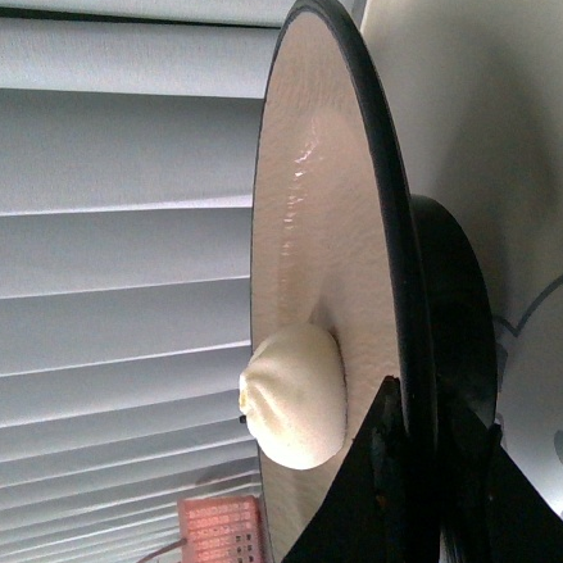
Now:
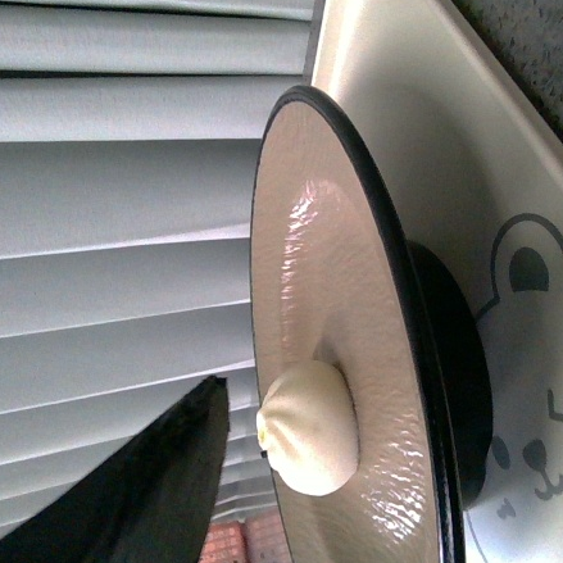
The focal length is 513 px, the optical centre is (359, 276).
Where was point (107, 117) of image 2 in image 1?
[115, 64]
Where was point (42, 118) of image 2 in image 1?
[45, 61]
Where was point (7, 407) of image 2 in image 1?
[2, 374]
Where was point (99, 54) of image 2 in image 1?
out of view
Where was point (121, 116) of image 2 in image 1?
[131, 64]
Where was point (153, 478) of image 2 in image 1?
on the gripper
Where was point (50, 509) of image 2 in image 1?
on the gripper
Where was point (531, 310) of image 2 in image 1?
out of view
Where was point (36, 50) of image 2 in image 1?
out of view
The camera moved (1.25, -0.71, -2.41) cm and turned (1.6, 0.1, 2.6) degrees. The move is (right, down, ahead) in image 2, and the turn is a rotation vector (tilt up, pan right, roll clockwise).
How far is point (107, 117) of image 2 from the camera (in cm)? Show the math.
Same point in image 1: (115, 64)
Lens distortion: small
With the camera's turn undone = (115, 64) rotated by (-1.6, -0.1, -2.6) degrees = (108, 92)
Shift in y = 92 - 117 = -25 px
Pixels from centre = 92 - 276 = -184 px
Depth = (focal length * move down - pixels from centre * move ahead) / shift = (513 * (-0.71) - (-184) * (-2.41)) / (-25) = (-364.23 - 443.44) / (-25) = -807.67 / (-25) = 32.3 cm
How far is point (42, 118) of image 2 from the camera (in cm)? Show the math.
Same point in image 1: (45, 61)
Lens distortion: small
With the camera's turn undone = (45, 61) rotated by (-1.6, -0.1, -2.6) degrees = (38, 92)
Shift in y = 92 - 118 = -26 px
Pixels from centre = 92 - 276 = -184 px
Depth = (focal length * move down - pixels from centre * move ahead) / shift = (513 * (-0.71) - (-184) * (-2.41)) / (-26) = (-364.23 - 443.44) / (-26) = -807.67 / (-26) = 31.1 cm
